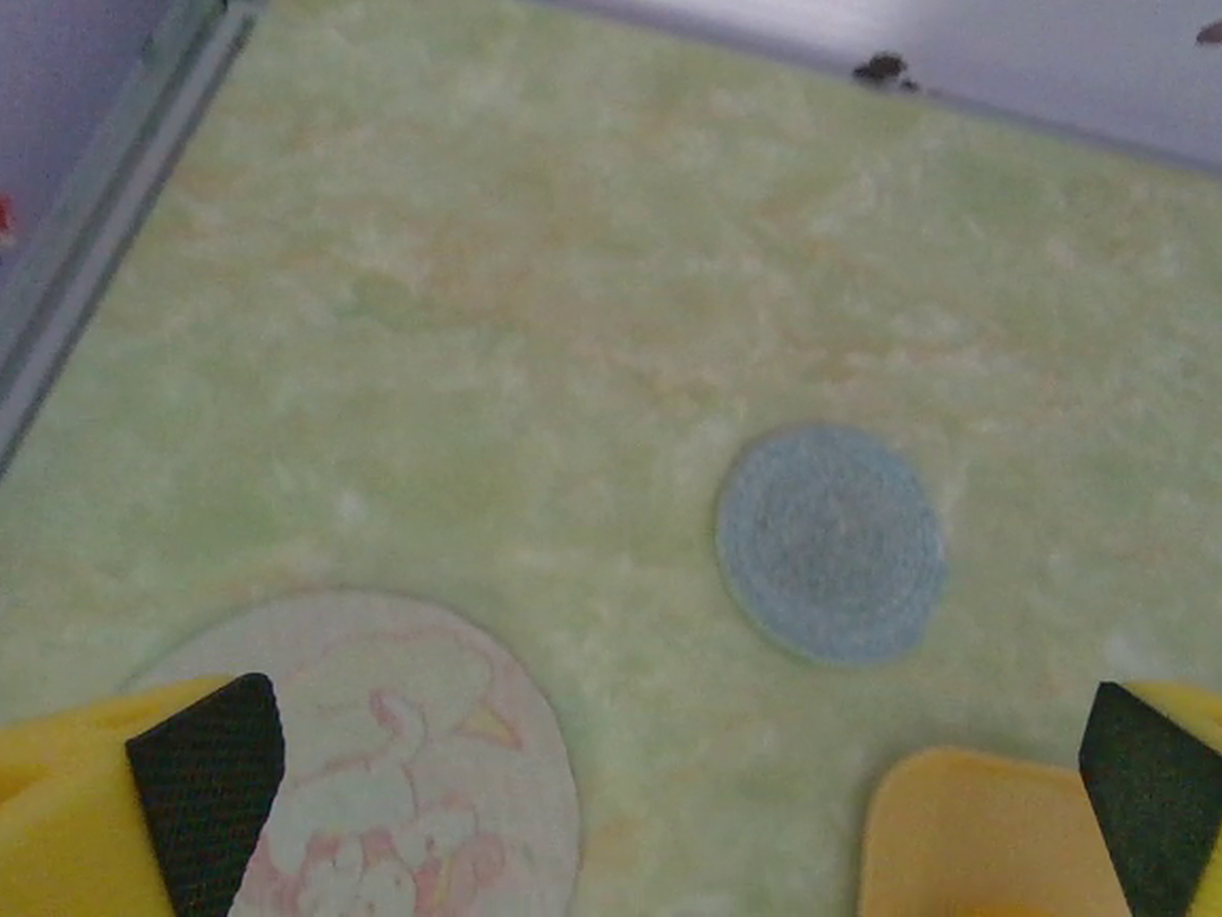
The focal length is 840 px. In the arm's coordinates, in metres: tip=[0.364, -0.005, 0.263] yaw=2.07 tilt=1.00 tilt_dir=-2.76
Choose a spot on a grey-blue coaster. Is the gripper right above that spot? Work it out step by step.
Grey-blue coaster: pixel (826, 523)
Spot straight below the gripper: (559, 784)
Gap right in the picture ≈ 0.109 m
Gap up in the picture ≈ 0.109 m
Picture right, in the arm's axes = (cos(yaw), sin(yaw)) = (cos(2.07), sin(2.07)) = (-0.479, 0.878)
Picture up, in the arm's axes = (-sin(yaw), cos(yaw)) = (-0.878, -0.479)
Move = gap right · picture right + gap up · picture up = 0.109 · (-0.479, 0.878) + 0.109 · (-0.878, -0.479) = (-0.148, 0.043) m
New position = tip + move = (0.364, -0.005) + (-0.148, 0.043) = (0.216, 0.038) m
Distance to move = √((-0.148)² + 0.043²) = 0.154 m
Lined up (within 0.02 m)? 0.154 ≥ 0.02, so no
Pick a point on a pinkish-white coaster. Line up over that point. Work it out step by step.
Pinkish-white coaster: pixel (425, 801)
Spot straight below the gripper: (559, 784)
Gap right in the picture ≈ -0.049 m
Gap up in the picture ≈ -0.007 m
Picture right, in the arm's axes = (cos(yaw), sin(yaw)) = (cos(2.07), sin(2.07)) = (-0.479, 0.878)
Picture up, in the arm's axes = (-sin(yaw), cos(yaw)) = (-0.878, -0.479)
Move = gap right · picture right + gap up · picture up = -0.049 · (-0.479, 0.878) + (-0.007) · (-0.878, -0.479) = (0.030, -0.040) m
New position = tip + move = (0.364, -0.005) + (0.030, -0.040) = (0.394, -0.045) m
Distance to move = √(0.030² + (-0.040)²) = 0.050 m
Lined up before the move (within 0.02 m)? 0.050 ≥ 0.02, so no
